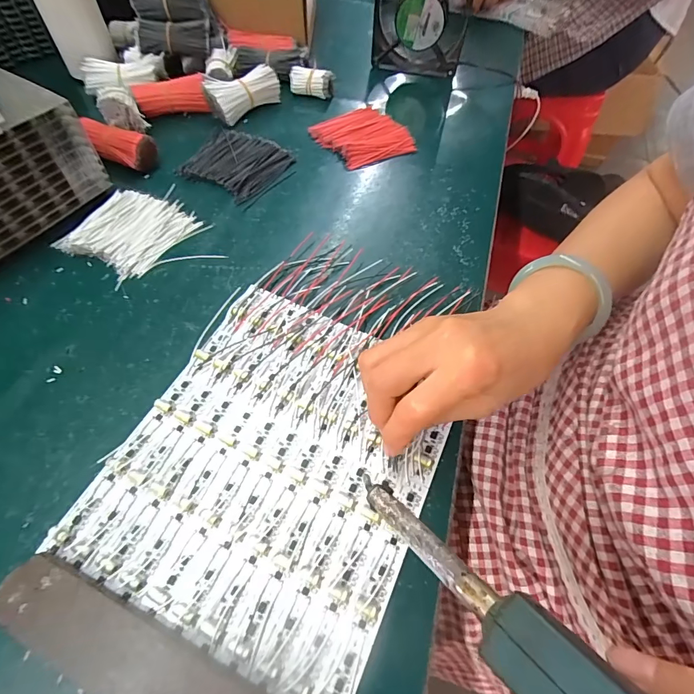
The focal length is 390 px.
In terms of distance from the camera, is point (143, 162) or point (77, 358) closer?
point (77, 358)

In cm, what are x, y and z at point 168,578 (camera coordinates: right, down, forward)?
(-10.2, 13.3, 22.5)

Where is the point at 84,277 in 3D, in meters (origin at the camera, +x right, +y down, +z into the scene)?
(-0.231, -0.061, 0.347)

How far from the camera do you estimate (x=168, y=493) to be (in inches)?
9.82

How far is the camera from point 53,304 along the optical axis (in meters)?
0.328

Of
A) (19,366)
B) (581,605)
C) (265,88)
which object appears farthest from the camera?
(265,88)

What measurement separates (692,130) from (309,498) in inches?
13.79

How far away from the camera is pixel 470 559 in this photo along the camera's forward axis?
12.27 inches

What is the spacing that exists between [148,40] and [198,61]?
0.193 feet

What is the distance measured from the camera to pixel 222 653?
209 millimetres

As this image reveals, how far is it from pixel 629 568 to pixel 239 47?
2.204 ft

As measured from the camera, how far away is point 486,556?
0.311 metres

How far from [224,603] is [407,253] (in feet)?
1.000

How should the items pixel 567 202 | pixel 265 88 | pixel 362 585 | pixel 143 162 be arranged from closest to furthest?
pixel 362 585, pixel 143 162, pixel 265 88, pixel 567 202

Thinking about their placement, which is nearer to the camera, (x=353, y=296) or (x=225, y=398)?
(x=225, y=398)

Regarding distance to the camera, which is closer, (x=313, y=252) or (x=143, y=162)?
(x=313, y=252)

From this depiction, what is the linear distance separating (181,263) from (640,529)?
0.379 m

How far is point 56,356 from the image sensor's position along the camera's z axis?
0.992ft

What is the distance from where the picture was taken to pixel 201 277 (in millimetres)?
352

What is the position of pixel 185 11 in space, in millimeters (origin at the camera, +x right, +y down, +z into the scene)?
(-198, -412, 483)

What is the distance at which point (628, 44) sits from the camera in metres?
0.939

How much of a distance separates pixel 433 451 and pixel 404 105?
50.4 cm

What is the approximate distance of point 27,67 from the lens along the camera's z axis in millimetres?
528
